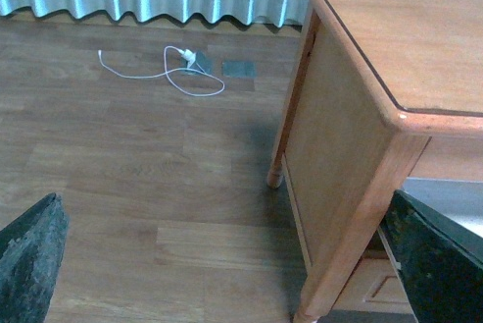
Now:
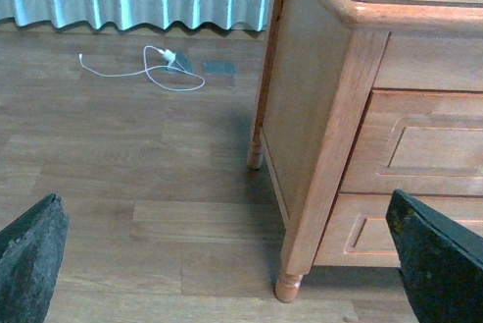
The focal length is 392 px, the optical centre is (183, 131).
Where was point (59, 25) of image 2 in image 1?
[78, 15]
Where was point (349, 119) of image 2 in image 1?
[382, 202]
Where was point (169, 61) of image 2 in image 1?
[189, 61]
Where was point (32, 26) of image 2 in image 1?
[51, 15]
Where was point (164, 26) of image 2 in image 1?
[183, 18]
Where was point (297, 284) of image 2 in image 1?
[314, 321]
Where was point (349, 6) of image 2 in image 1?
[393, 114]
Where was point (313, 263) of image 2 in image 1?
[333, 308]
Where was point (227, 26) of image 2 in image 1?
[248, 21]
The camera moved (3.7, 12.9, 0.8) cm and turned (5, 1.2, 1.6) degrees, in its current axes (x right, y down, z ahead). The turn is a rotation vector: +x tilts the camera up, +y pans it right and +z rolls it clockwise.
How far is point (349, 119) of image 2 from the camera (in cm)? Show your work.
In image 1: (382, 202)
Lens distortion: small
Corrected for the turn = (382, 202) rotated by (-5, -1.2, -1.6) degrees = (378, 231)
Shift in y = 231 - 119 = 112 px
Pixels from centre = 231 - 131 = 100 px
Depth = (focal length × move down - pixels from centre × move ahead) / shift = (392 × 12.9 - 100 × 0.8) / 112 = (5056.8 - 80) / 112 = 4976.8 / 112 = 44.4 cm
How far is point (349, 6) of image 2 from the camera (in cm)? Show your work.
In image 1: (393, 114)
Lens distortion: small
Corrected for the turn = (393, 114) rotated by (-5, -1.2, -1.6) degrees = (382, 143)
Shift in y = 143 - 6 = 137 px
Pixels from centre = 143 - 131 = 12 px
Depth = (focal length × move down - pixels from centre × move ahead) / shift = (392 × 12.9 - 12 × 0.8) / 137 = (5056.8 - 9.6) / 137 = 5047.2 / 137 = 36.8 cm
